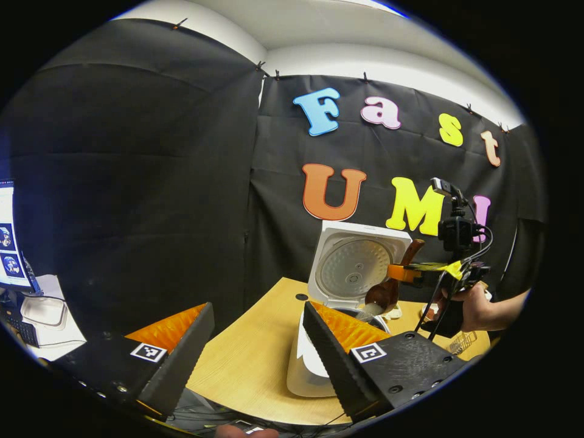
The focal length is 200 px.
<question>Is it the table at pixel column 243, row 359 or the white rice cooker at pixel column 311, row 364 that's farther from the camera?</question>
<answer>table</answer>
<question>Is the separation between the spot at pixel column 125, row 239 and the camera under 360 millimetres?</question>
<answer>no</answer>
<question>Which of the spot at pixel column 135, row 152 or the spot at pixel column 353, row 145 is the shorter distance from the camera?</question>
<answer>spot at pixel column 135, row 152</answer>
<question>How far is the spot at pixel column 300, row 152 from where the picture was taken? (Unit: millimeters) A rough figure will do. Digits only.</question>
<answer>941</answer>
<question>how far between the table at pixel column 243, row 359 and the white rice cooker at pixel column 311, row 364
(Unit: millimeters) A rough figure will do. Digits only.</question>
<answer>229</answer>
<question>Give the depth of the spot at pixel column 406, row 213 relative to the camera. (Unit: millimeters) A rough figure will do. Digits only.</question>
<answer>853</answer>
